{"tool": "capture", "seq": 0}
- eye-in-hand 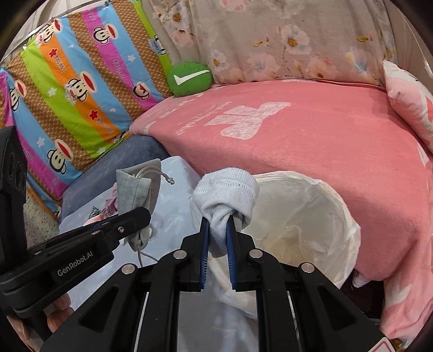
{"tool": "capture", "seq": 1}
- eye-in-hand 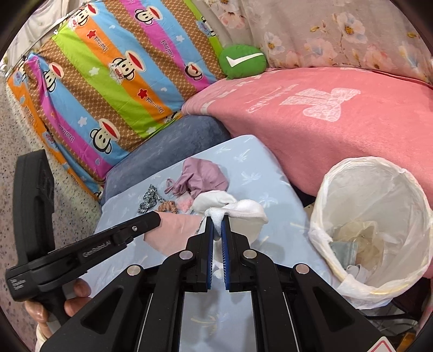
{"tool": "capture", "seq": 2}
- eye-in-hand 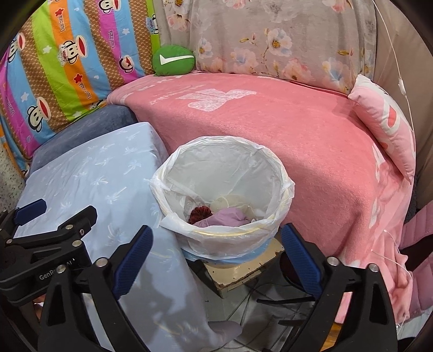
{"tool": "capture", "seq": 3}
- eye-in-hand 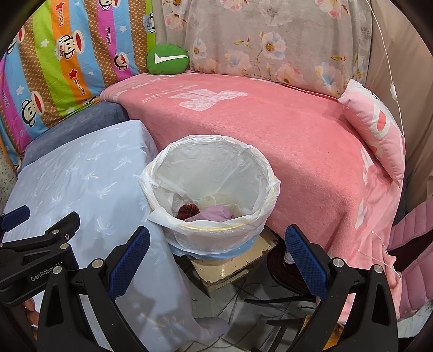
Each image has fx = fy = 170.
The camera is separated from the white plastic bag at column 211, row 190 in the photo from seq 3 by 475 mm.
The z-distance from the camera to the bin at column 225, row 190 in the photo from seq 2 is 466 mm.
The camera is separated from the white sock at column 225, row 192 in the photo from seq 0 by 117 mm.
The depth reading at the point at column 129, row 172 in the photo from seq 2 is 339 mm.
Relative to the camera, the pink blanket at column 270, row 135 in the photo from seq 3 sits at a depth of 361 mm.
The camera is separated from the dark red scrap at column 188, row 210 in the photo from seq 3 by 449 mm.
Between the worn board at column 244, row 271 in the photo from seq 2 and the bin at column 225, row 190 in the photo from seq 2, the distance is 232 mm.
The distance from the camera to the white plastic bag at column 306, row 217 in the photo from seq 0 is 326 mm.
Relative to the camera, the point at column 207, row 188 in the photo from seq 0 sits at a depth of 125 mm.
